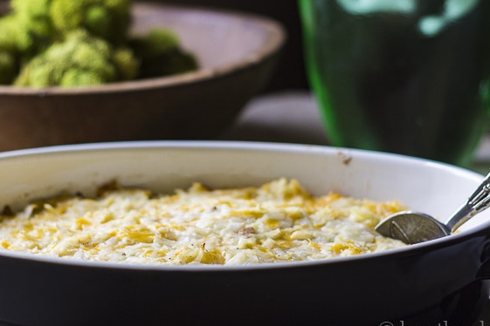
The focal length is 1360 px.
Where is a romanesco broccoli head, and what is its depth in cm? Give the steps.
Pixel: (78, 64)
Edges: (21, 71), (134, 57)
Size in the image = √((134 - 21)² + (71 - 57)²) = 114 px
Real size ≈ 7.7 cm
Depth = focal length × real size / size in the image = 1360 × 7.7 / 114 = 91.9 cm
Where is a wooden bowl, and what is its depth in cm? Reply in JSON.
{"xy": [112, 105], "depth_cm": 85.5}
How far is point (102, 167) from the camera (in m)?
0.761
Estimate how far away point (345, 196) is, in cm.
75.7
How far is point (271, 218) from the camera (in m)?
0.682
